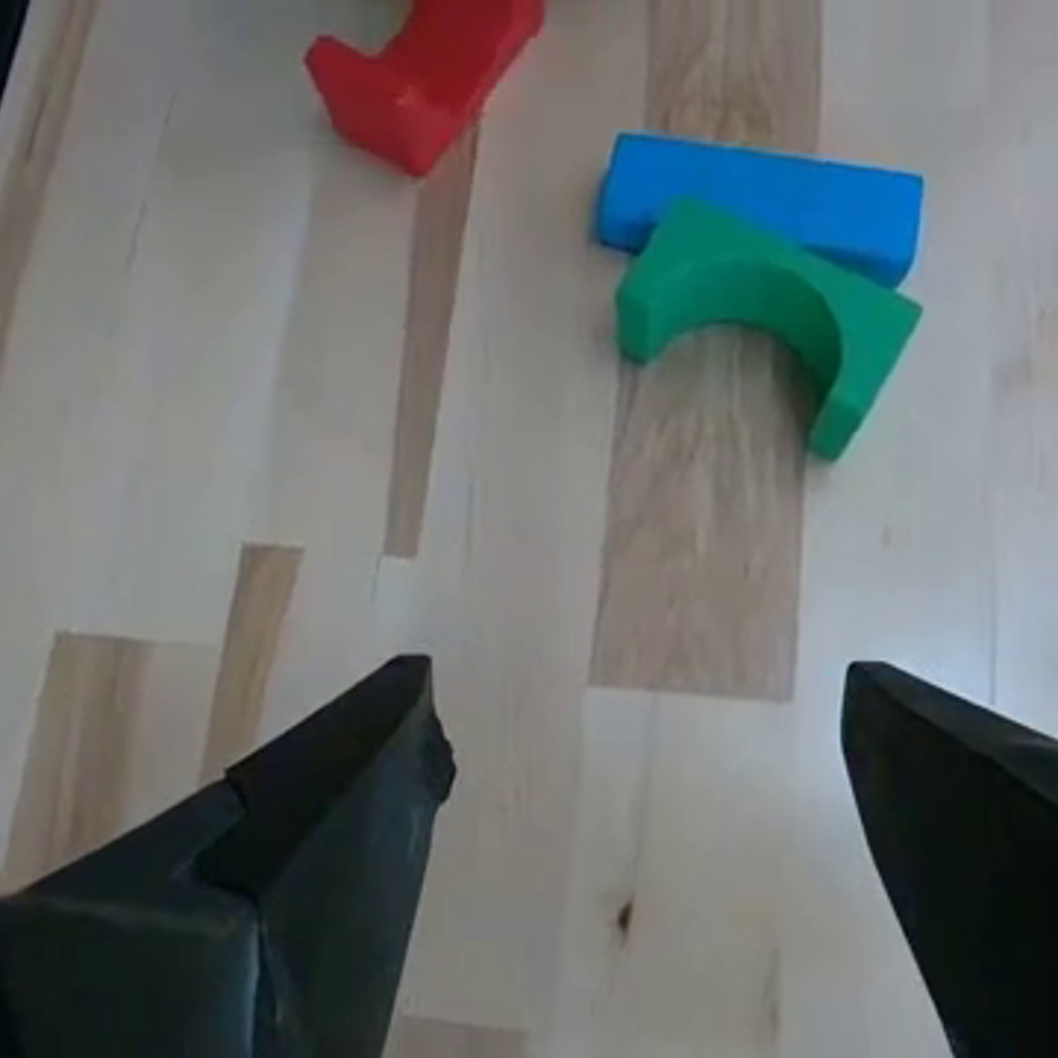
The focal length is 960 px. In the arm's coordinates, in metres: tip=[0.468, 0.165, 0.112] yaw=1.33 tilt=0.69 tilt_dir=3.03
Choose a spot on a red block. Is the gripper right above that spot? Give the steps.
Red block: pixel (404, 98)
Where the gripper would land: (661, 770)
Offset right in the picture ≈ -0.059 m
Offset up in the picture ≈ 0.160 m
Picture right, in the arm's axes = (cos(yaw), sin(yaw)) = (cos(1.33), sin(1.33)) = (0.238, 0.971)
Picture up, in the arm's axes = (-sin(yaw), cos(yaw)) = (-0.971, 0.238)
Move = offset right · picture right + offset up · picture up = -0.059 · (0.238, 0.971) + 0.160 · (-0.971, 0.238) = (-0.169, -0.019) m
Goal = tip + move = (0.468, 0.165) + (-0.169, -0.019) = (0.299, 0.146) m
Length of the move = √((-0.169)² + (-0.019)²) = 0.170 m
Lined up (within 0.02 m)? 0.170 ≥ 0.02, so no
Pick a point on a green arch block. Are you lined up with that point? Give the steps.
Green arch block: pixel (724, 274)
Where the gripper would land: (661, 770)
Offset right in the picture ≈ 0.017 m
Offset up in the picture ≈ 0.106 m
Picture right, in the arm's axes = (cos(yaw), sin(yaw)) = (cos(1.33), sin(1.33)) = (0.238, 0.971)
Picture up, in the arm's axes = (-sin(yaw), cos(yaw)) = (-0.971, 0.238)
Move = offset right · picture right + offset up · picture up = 0.017 · (0.238, 0.971) + 0.106 · (-0.971, 0.238) = (-0.099, 0.042) m
Goal = tip + move = (0.468, 0.165) + (-0.099, 0.042) = (0.369, 0.207) m
Length of the move = √((-0.099)² + 0.042²) = 0.108 m
Lined up (within 0.02 m)? 0.108 ≥ 0.02, so no
